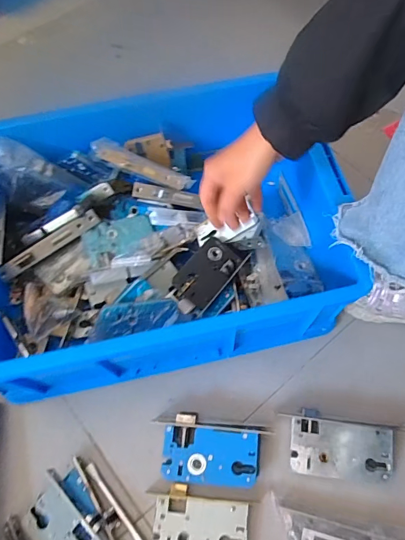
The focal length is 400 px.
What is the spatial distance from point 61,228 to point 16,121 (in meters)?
0.154

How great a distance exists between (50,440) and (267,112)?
49.3 centimetres

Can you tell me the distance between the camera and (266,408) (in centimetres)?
55.5

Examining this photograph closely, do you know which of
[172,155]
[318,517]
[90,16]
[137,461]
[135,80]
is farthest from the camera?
[135,80]

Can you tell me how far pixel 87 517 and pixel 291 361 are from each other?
32.2 cm

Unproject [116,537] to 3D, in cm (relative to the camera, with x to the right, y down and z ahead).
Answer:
(-10.3, 32.3, 49.1)

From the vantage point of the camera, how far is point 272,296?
0.540m

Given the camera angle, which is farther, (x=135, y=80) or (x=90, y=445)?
(x=135, y=80)

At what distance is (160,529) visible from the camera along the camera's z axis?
485mm

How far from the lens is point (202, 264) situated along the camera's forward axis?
56.2 centimetres

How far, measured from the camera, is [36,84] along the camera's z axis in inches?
34.43

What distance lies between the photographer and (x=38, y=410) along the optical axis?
1.834 feet

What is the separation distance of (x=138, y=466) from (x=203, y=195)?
36.1 cm

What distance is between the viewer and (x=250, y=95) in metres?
0.575

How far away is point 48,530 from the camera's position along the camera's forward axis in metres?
0.481

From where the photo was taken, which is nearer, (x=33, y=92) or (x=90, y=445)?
(x=90, y=445)

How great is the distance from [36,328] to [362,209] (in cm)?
44.8

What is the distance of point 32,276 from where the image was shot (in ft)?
1.916

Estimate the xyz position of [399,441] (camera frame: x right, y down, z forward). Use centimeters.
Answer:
(25.2, 21.8, 50.7)

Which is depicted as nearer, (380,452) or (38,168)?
(380,452)

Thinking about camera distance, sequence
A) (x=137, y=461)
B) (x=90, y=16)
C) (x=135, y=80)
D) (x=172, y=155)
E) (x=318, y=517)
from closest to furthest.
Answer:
(x=318, y=517) < (x=137, y=461) < (x=172, y=155) < (x=90, y=16) < (x=135, y=80)

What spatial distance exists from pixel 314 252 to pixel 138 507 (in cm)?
40.6

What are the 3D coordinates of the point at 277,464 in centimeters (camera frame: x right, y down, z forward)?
(9.7, 25.0, 51.6)
